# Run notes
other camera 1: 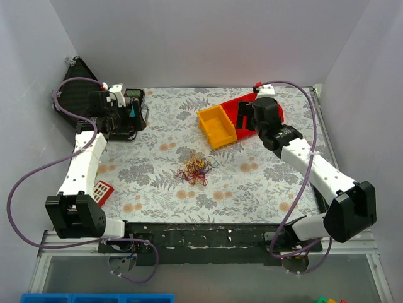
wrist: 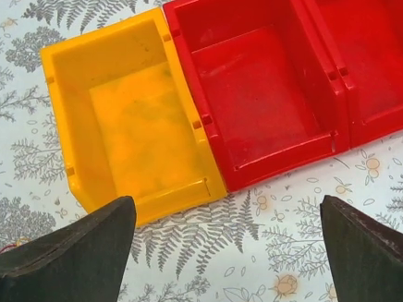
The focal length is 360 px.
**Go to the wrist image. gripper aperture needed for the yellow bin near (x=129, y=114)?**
roughly 11.9 centimeters

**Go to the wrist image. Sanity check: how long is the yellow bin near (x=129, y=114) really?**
roughly 18.3 centimeters

